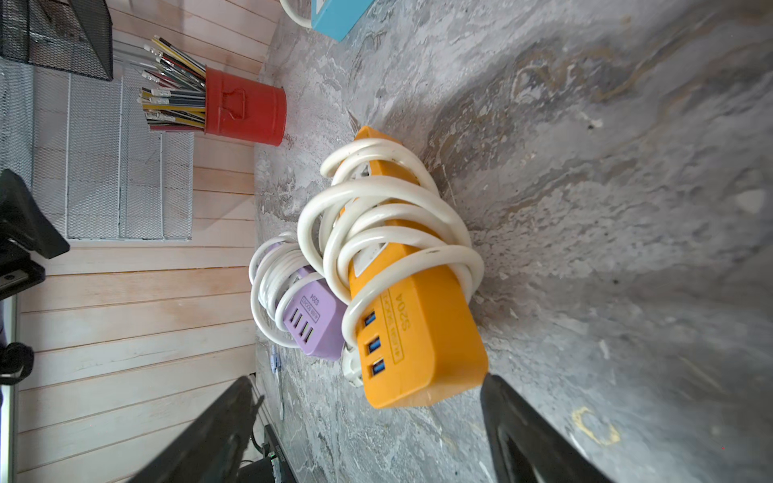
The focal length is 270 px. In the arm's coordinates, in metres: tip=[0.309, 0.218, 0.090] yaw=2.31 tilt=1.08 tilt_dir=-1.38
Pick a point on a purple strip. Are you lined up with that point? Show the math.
Purple strip: at (311, 323)
Spot straight below the gripper: (409, 380)
Error right in the picture ~ -0.144 m
Error up in the picture ~ -0.015 m (as if seen from straight overhead; perspective puts the point's pixel above the landing spot)
Picture right, in the arm's axes = (cos(yaw), sin(yaw)) = (cos(2.31), sin(2.31)) = (-0.674, 0.739)
Picture up, in the arm's axes = (-sin(yaw), cos(yaw)) = (-0.739, -0.674)
Move = error right * picture right + error up * picture up = -0.144 * (-0.674, 0.739) + (-0.015) * (-0.739, -0.674) = (0.108, -0.096) m
Target = tip + move = (0.309, 0.218) + (0.108, -0.096) = (0.417, 0.122) m
Length of the move = sqrt(0.108**2 + (-0.096)**2) = 0.144 m
Lined up (within 0.02 m)? 0.144 >= 0.02, so no
